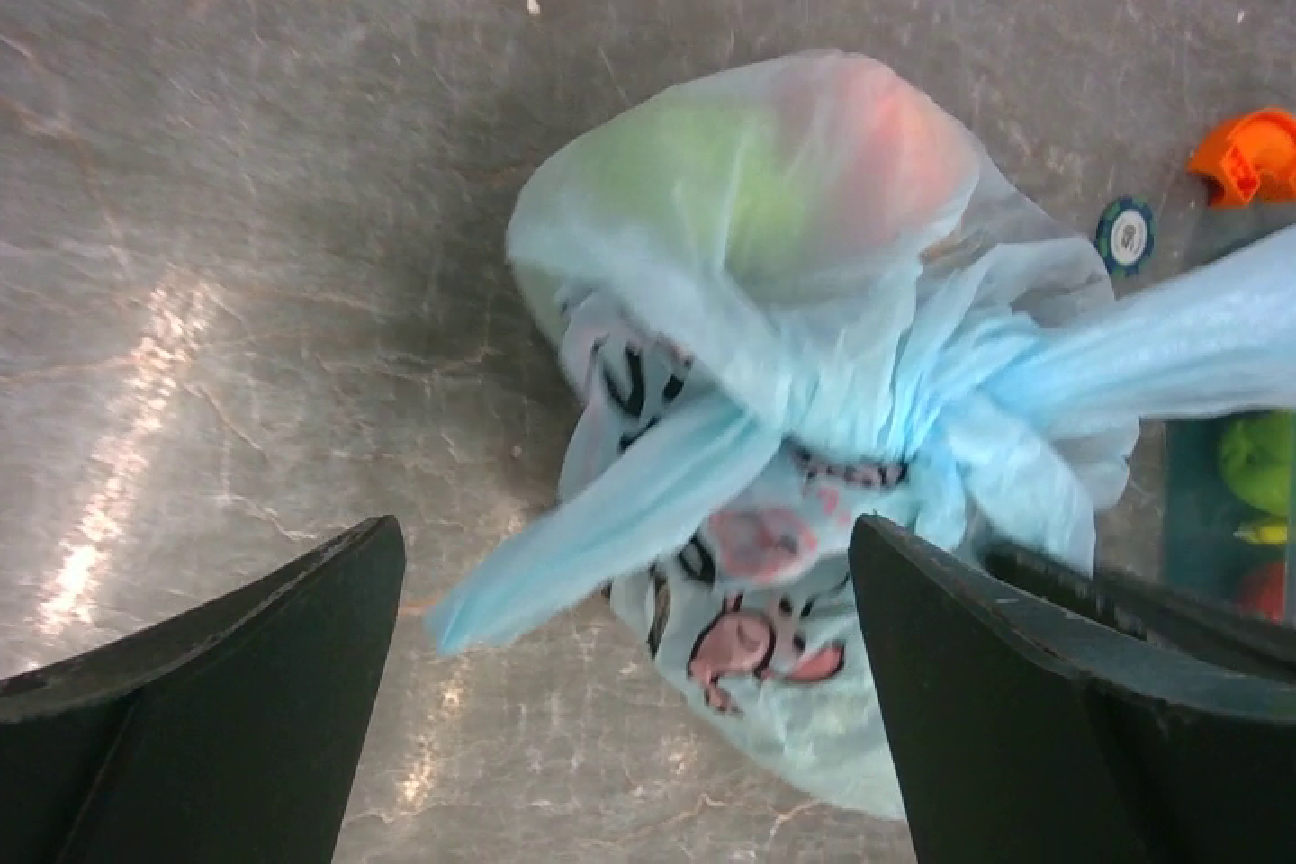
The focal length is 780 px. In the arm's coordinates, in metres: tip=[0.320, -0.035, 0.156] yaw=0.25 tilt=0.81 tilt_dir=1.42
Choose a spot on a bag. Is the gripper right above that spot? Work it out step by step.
Bag: at (854, 350)
Going straight down, the gripper lands at: (473, 430)
Error right in the image: about 0.077 m
Error up in the image: about 0.032 m
Image right, in the arm's axes = (cos(yaw), sin(yaw)) = (cos(0.25), sin(0.25)) = (0.969, 0.247)
Image up, in the arm's axes = (-sin(yaw), cos(yaw)) = (-0.247, 0.969)
Move = error right * image right + error up * image up = 0.077 * (0.969, 0.247) + 0.032 * (-0.247, 0.969) = (0.067, 0.050) m
Goal = tip + move = (0.320, -0.035) + (0.067, 0.050) = (0.387, 0.015) m
Distance to move = sqrt(0.067^2 + 0.050^2) = 0.084 m
Lined up (within 0.02 m)? 0.084 >= 0.02, so no
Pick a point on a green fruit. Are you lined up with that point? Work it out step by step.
Green fruit: at (1255, 458)
Going straight down, the gripper lands at: (473, 430)
Error right in the image: about 0.409 m
Error up in the image: about -0.033 m
Image right, in the arm's axes = (cos(yaw), sin(yaw)) = (cos(0.25), sin(0.25)) = (0.969, 0.247)
Image up, in the arm's axes = (-sin(yaw), cos(yaw)) = (-0.247, 0.969)
Move = error right * image right + error up * image up = 0.409 * (0.969, 0.247) + (-0.033) * (-0.247, 0.969) = (0.404, 0.069) m
Goal = tip + move = (0.320, -0.035) + (0.404, 0.069) = (0.724, 0.034) m
Distance to move = sqrt(0.404^2 + 0.069^2) = 0.410 m
Lined up (within 0.02 m)? 0.410 >= 0.02, so no
